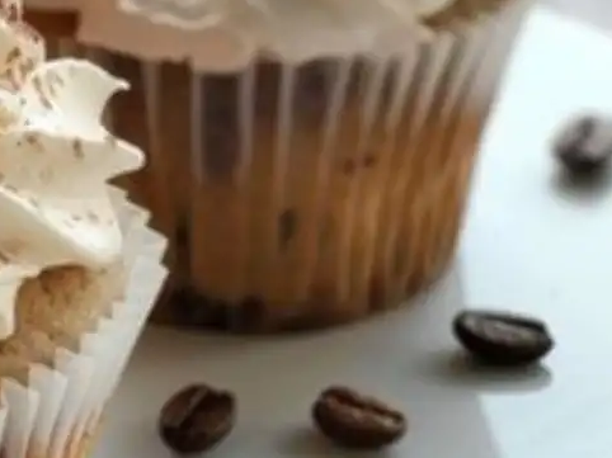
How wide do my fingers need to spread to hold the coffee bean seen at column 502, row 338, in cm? 0.7 centimeters
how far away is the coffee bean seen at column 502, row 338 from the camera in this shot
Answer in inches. 17.5 inches
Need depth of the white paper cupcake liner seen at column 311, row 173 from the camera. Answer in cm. 45.1 centimeters
